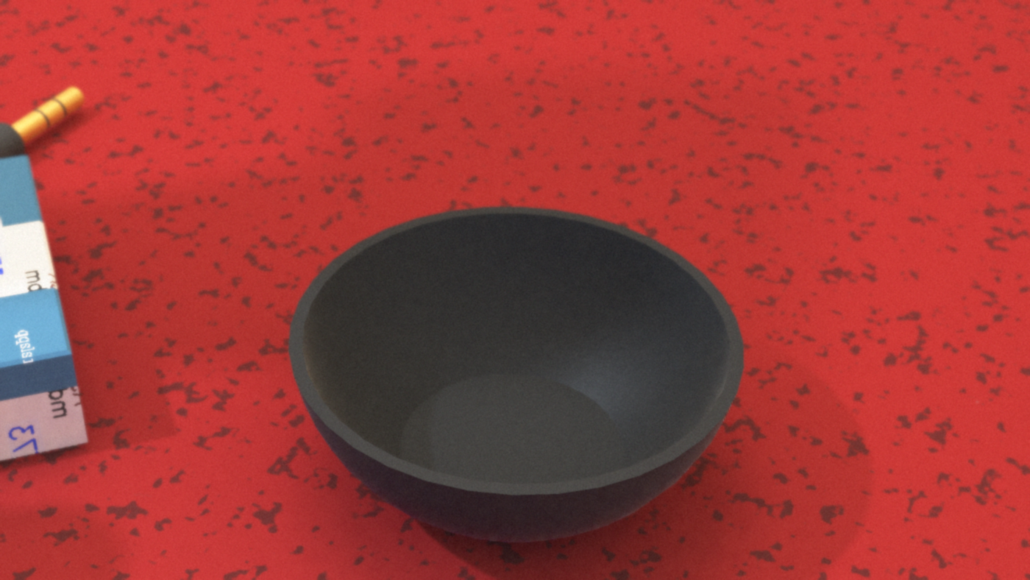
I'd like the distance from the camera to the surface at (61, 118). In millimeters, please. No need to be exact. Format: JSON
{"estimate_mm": 463}
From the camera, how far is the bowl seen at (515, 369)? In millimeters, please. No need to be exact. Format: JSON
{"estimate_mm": 377}
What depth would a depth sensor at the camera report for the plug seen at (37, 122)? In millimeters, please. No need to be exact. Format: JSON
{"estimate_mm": 455}
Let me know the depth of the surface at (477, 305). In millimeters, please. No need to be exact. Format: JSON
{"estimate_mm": 378}
